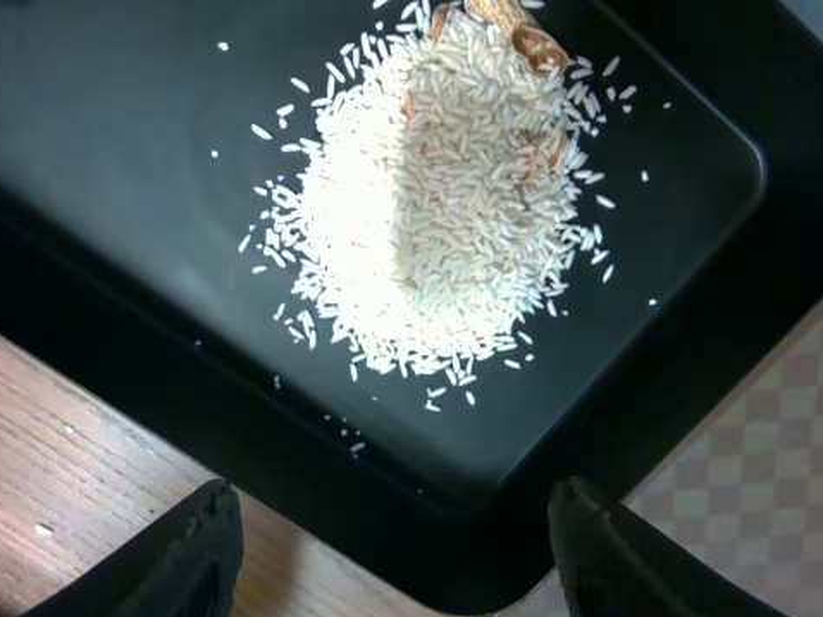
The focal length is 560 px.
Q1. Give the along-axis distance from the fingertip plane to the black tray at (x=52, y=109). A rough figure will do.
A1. roughly 0.11 meters

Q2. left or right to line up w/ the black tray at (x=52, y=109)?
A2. left

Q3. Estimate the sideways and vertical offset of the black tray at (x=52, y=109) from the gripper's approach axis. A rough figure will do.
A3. left: 0.11 meters and up: 0.05 meters

